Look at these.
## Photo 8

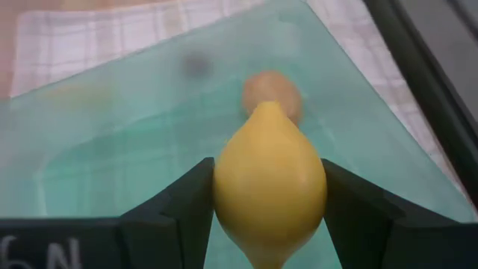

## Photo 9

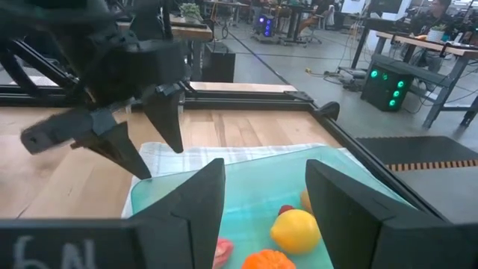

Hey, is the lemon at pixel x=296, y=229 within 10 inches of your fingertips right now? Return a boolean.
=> True
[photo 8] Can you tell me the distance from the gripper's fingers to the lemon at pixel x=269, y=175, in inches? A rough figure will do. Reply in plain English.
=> Looks like 1 inch.
